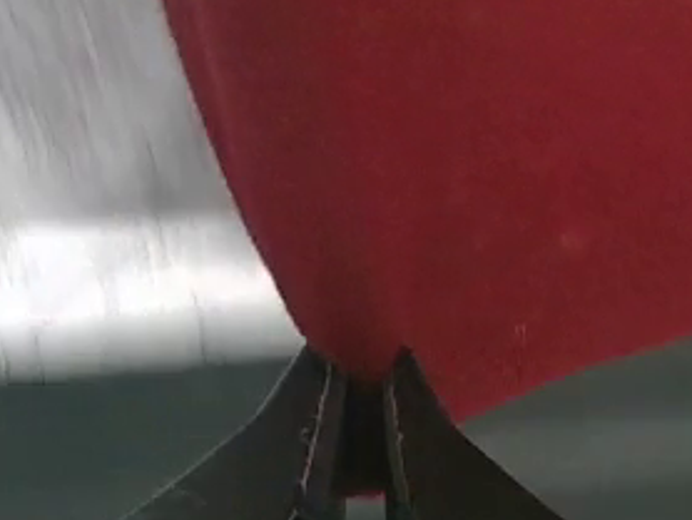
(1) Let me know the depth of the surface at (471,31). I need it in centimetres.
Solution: 11.9 centimetres
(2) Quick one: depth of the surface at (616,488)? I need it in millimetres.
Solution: 255 millimetres
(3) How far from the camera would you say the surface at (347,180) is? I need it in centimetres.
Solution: 12.7 centimetres
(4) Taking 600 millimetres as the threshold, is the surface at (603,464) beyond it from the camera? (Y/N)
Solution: N
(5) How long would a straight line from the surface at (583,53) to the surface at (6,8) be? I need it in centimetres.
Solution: 8.3 centimetres
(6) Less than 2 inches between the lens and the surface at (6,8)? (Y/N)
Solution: N
